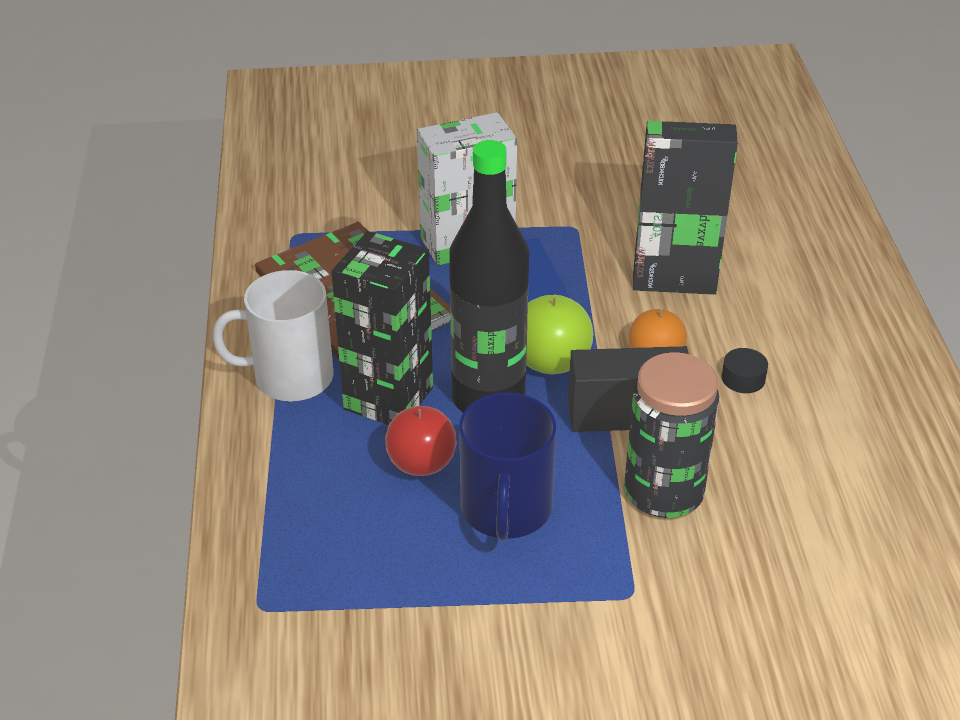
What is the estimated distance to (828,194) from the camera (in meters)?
1.732

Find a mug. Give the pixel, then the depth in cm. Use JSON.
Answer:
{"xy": [284, 345], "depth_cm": 140.9}

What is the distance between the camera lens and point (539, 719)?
1.176 m

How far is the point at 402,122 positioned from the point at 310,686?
87.8 cm

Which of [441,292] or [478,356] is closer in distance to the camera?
[478,356]

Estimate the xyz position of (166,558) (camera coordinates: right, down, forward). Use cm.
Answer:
(-46.2, 29.3, 209.1)

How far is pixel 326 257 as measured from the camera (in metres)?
1.619

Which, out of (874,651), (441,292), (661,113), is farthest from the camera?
(661,113)

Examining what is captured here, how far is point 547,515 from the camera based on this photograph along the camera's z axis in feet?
4.377

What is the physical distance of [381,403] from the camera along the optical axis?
1417mm

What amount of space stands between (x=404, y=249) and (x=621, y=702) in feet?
1.528

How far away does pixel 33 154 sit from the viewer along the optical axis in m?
2.881

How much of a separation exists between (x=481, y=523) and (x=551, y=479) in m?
0.078

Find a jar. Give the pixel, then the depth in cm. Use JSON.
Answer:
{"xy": [671, 434], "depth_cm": 126.0}

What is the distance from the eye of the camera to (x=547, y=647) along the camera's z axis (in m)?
1.230

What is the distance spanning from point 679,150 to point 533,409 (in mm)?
340

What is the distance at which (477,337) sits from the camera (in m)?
1.367

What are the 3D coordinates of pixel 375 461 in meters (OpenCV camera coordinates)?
(-0.103, 0.100, 1.396)

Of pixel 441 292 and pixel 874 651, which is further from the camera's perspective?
pixel 441 292
